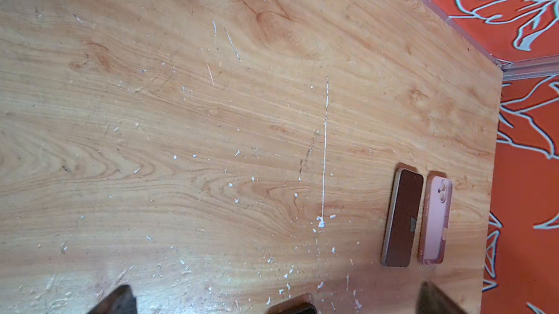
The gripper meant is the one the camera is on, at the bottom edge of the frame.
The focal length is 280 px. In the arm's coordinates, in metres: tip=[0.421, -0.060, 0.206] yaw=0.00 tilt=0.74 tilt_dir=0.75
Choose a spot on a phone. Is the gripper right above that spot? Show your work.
Phone: pixel (409, 181)
Going straight down, the gripper lands at: (150, 201)
Offset right in the picture ≈ 0.393 m
Offset up in the picture ≈ -0.014 m (measured parallel to the ground, though from here the point appears above the landing spot)
Picture right, in the arm's axes = (cos(yaw), sin(yaw)) = (cos(0.00), sin(0.00)) = (1.000, 0.000)
Picture up, in the arm's axes = (-sin(yaw), cos(yaw)) = (0.000, 1.000)
Move = offset right · picture right + offset up · picture up = 0.393 · (1.000, 0.000) + (-0.014) · (0.000, 1.000) = (0.393, -0.014) m
Target = tip + move = (0.421, -0.060) + (0.393, -0.014) = (0.814, -0.074) m
Distance to move = √(0.393² + (-0.014)²) = 0.393 m
Lined up (within 0.02 m)? 0.393 ≥ 0.02, so no
